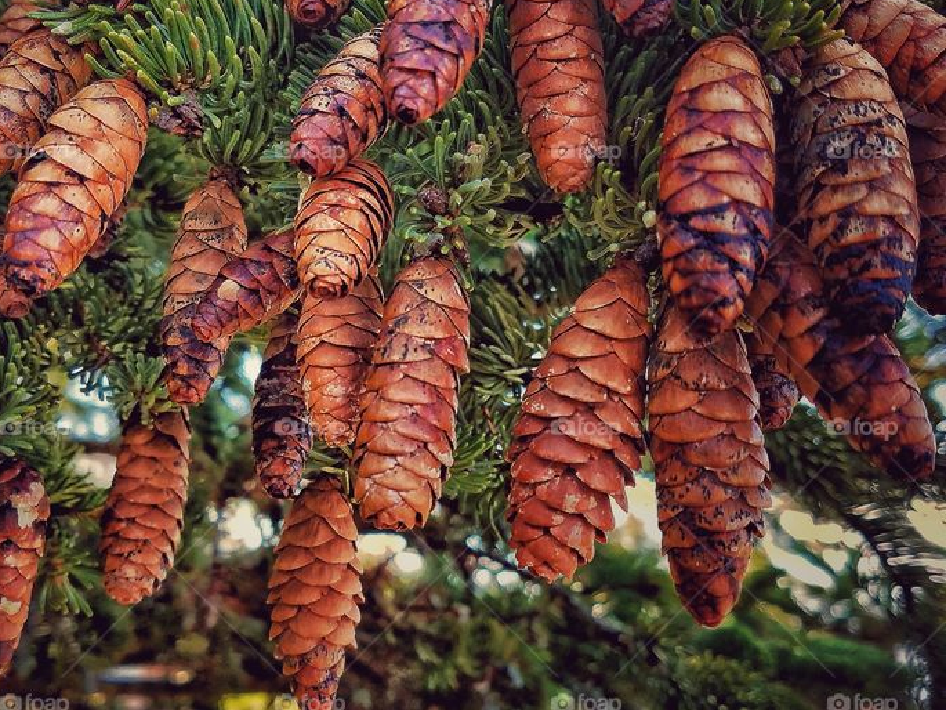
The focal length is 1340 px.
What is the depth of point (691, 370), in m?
0.20
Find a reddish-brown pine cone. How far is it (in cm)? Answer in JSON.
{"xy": [582, 426], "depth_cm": 19.7}
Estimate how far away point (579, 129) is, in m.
0.20
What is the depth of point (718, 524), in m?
0.19
